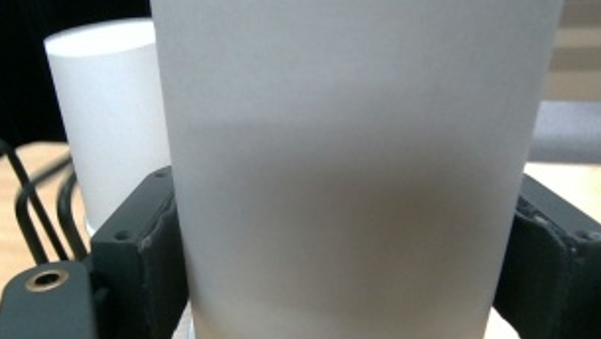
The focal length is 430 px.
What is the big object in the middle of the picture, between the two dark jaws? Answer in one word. Cup
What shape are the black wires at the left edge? The black wires are bent into curves.
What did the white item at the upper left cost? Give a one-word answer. Unknown
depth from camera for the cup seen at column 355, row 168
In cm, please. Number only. 5.2
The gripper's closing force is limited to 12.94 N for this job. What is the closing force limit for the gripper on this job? The gripper's closing force is limited to 12.94 N.
